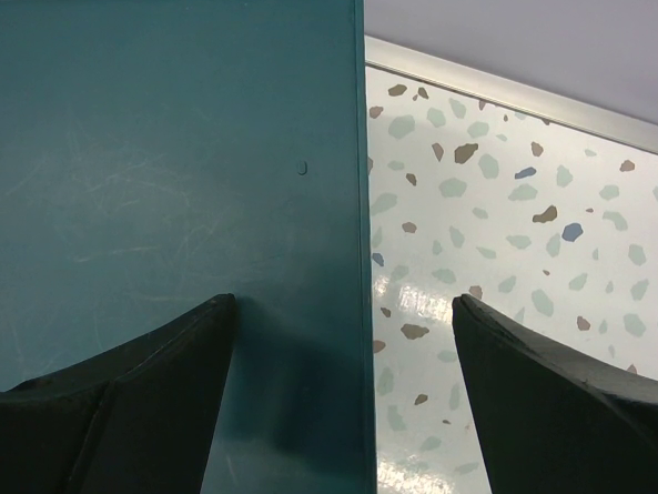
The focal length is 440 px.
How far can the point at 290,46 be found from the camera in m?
0.159

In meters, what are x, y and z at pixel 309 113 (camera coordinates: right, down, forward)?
(-0.007, -0.048, 0.157)

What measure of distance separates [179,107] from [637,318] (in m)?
0.321

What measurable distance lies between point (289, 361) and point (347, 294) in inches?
1.21

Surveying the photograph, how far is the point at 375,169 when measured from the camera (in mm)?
317

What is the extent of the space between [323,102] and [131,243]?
0.281 ft

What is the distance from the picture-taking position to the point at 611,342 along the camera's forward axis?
11.69 inches

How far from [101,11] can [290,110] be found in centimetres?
7.9

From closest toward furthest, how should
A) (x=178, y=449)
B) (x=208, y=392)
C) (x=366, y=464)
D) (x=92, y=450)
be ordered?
(x=92, y=450), (x=178, y=449), (x=208, y=392), (x=366, y=464)

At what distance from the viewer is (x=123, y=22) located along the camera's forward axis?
0.162 metres

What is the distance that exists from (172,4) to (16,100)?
6.8cm

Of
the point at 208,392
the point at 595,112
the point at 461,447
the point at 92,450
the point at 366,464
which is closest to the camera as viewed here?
the point at 92,450

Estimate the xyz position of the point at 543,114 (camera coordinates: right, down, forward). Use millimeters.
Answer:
(161, -99, 321)

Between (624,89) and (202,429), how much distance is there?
0.356m

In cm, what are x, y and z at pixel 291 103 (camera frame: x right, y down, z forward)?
(-1.3, -5.1, 15.8)

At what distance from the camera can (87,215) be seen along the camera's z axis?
16.1 cm

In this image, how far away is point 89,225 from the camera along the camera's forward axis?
0.527 ft

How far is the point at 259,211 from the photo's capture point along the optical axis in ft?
0.514

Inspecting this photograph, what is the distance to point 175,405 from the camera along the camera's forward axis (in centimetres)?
9.9

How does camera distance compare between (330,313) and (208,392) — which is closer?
(208,392)

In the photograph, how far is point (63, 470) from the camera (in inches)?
2.48

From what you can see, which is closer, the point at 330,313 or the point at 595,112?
the point at 330,313

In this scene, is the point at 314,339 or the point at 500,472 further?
the point at 314,339
